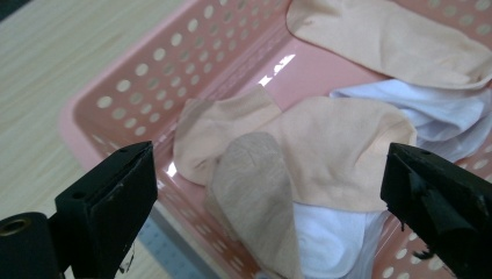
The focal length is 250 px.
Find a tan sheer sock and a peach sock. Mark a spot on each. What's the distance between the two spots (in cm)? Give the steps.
Tan sheer sock: at (255, 192), depth ≈ 14.1 cm
Peach sock: at (342, 144), depth ≈ 17.5 cm
Offset across the image ≈ 6.7 cm
Depth offset = 17.5 − 14.1 = 3.4 cm
Distance = √(offset across the image² + depth offset²) = √(6.7² + 3.4²) = 7.5 cm
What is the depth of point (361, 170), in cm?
17.1
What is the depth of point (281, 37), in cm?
23.9
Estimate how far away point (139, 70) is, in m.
0.158
